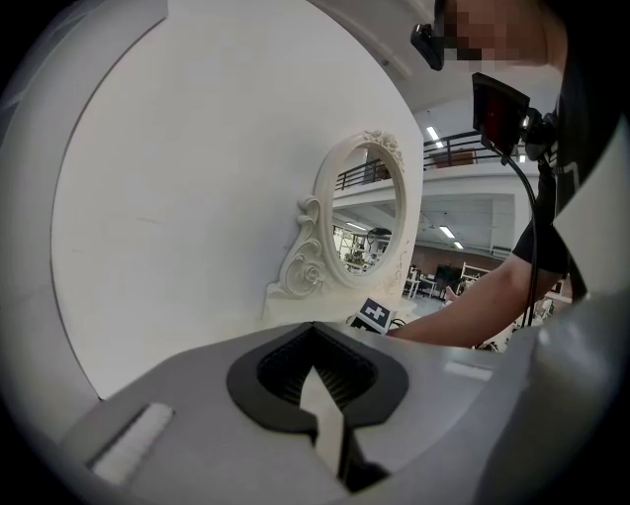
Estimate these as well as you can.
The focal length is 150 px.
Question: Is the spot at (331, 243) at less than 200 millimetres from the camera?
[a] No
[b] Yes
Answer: a

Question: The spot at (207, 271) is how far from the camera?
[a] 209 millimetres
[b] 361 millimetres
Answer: b

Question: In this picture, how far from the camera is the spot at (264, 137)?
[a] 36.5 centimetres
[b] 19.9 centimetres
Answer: a

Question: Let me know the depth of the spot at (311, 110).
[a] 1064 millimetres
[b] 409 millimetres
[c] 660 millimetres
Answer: b

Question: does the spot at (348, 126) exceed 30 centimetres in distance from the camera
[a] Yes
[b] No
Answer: a

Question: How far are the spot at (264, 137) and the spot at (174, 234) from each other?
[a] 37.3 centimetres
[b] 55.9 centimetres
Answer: a

